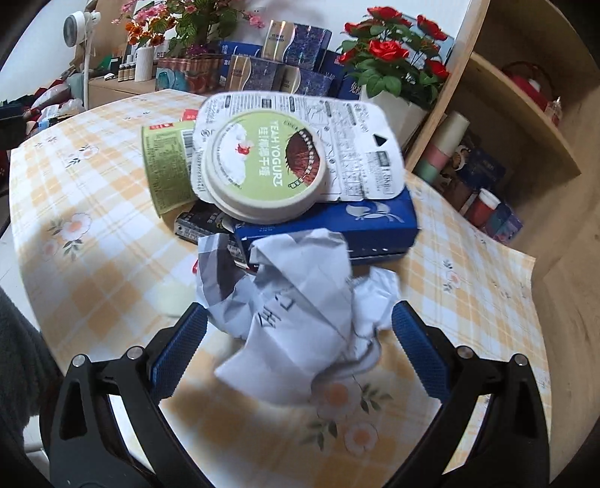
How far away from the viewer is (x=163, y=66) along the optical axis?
0.545 m

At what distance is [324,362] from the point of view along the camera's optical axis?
107 millimetres

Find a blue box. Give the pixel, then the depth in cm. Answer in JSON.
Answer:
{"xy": [375, 222], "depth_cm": 14.4}

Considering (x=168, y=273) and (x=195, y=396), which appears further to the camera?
(x=168, y=273)

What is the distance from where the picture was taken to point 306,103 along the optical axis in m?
0.183

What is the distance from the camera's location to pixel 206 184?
0.453 feet

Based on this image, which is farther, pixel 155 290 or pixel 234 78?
pixel 234 78

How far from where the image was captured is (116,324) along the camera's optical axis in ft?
0.368

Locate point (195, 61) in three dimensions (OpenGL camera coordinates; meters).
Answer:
(-0.352, 0.605, -0.543)

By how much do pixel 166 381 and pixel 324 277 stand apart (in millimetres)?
75

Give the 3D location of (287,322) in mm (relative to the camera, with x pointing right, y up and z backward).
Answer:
(-6, -39, -106)

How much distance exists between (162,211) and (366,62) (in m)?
0.478

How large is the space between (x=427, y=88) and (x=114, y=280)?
1.939 feet

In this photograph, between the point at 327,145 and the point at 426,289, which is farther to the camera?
the point at 426,289

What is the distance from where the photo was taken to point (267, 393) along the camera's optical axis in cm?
9.2

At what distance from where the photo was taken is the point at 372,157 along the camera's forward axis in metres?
0.174

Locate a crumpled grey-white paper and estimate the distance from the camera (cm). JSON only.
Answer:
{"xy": [293, 300], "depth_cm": 10.2}

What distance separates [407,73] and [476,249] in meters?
0.388

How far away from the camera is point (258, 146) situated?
14.1 cm
